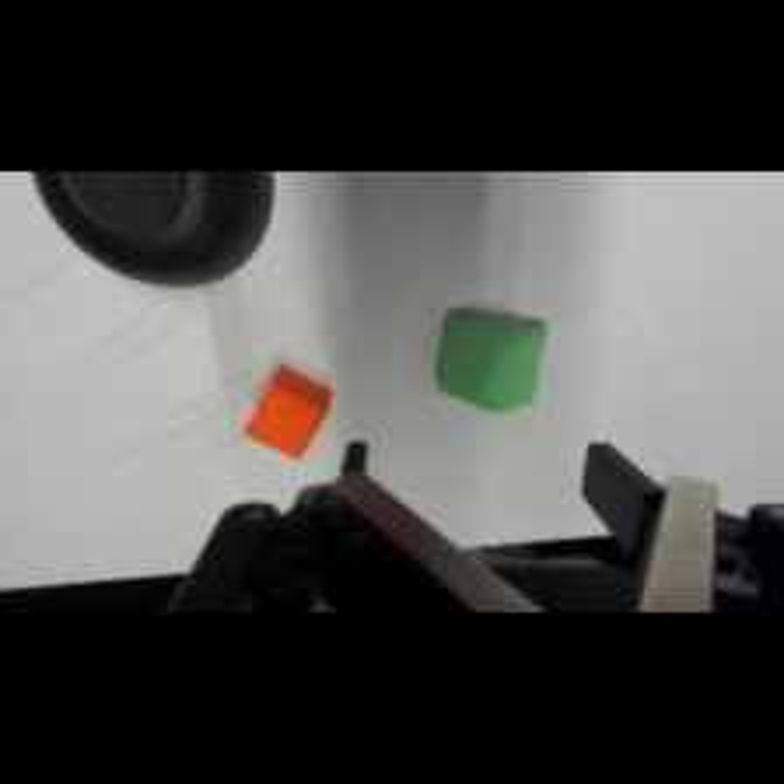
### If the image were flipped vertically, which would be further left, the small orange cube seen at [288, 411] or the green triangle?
the small orange cube

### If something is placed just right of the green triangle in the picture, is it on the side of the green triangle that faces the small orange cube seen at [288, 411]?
no

